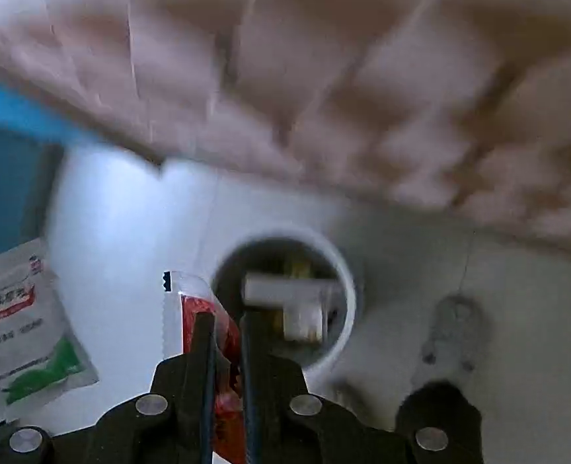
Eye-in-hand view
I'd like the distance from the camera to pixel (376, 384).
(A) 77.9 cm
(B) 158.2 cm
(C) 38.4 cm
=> A
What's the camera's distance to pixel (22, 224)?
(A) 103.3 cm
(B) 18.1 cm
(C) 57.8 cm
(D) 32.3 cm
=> A
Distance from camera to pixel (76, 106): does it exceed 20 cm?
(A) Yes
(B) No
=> A
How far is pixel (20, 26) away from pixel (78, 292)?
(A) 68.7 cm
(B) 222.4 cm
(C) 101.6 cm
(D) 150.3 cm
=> C
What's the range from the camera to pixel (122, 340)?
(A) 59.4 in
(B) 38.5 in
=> B
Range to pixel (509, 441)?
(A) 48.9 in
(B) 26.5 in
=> B
